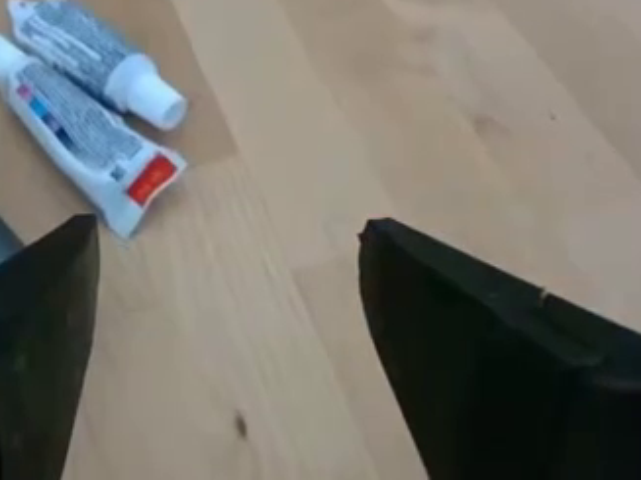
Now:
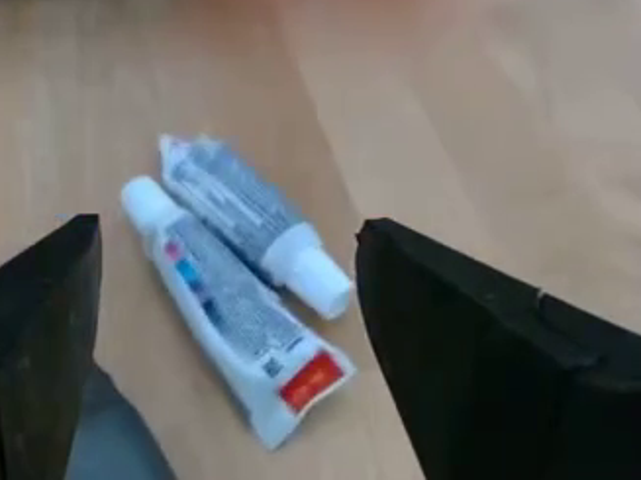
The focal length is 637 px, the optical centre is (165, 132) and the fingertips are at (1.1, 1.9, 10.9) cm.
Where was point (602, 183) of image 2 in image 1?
out of view
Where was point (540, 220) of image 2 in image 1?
[343, 30]
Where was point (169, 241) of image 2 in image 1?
[20, 85]
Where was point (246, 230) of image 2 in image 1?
[88, 67]
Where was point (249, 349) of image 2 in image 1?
[99, 163]
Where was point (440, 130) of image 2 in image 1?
out of view
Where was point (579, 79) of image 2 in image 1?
out of view
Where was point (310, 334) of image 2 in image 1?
[149, 143]
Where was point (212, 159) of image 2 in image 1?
[57, 12]
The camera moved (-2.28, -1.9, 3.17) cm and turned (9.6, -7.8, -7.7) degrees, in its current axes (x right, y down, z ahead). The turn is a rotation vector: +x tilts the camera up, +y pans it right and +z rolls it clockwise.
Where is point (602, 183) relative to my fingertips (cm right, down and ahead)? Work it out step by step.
In image 1: out of view, so can't triangulate
Depth by eye ≈ 25.1 cm
Right of the camera ≈ 17.4 cm
Down from the camera ≈ 2.0 cm
From the fingertips = (right, down, depth) - fingertips = (17.4, 2.0, 25.1) - (1.1, 1.9, 10.9) = (16.3, 0.1, 14.2) cm
Between the fingers? no
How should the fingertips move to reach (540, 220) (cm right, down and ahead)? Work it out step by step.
In image 1: (343, 30)
Lens distortion: small
Corrected for the turn = (343, 30) rotated by (-9.6, 7.8, 7.7) degrees = (444, 167)
Shift in x = 444 - 540 = -96 px
Pixels from centre = 444 - 165 = 279 px
Depth = (focal length * move right - pixels from centre * move ahead) / shift = (637 * (-2.28) - 279 * 3.17) / (-96) = (-1452.36 - 884.43) / (-96) = -2336.79 / (-96) = 24.3 cm
Right of the camera = (x - centre x) * depth / focal length = (540 - 165) * 24.3 / 637 = 14.3 cm
Down from the camera = (y - centre y) * depth / focal length = (220 - 132) * 24.3 / 637 = 3.4 cm
From the fingertips = (right, down, depth) - fingertips = (14.3, 3.4, 24.3) - (1.1, 1.9, 10.9) = (13.2, 1.5, 13.4) cm
Between the fingers? no
